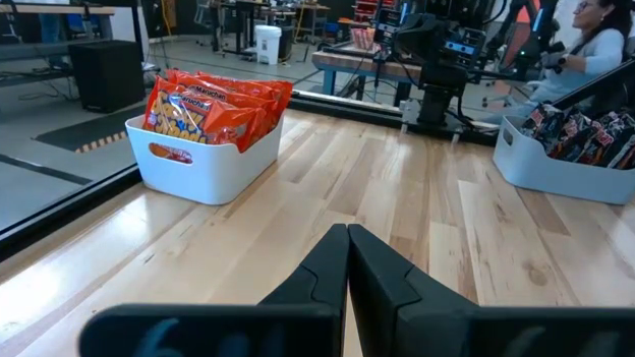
How far is the surface at column 225, row 103 located from the surface at column 20, row 74?
Answer:
~382.8 centimeters
How far is the surface at column 406, row 185 from where the picture was taken?
Answer:
~48.9 centimeters
Does the surface at column 20, row 74 sit beyond the 200 centimeters mark from the camera? Return a boolean.
Answer:
True
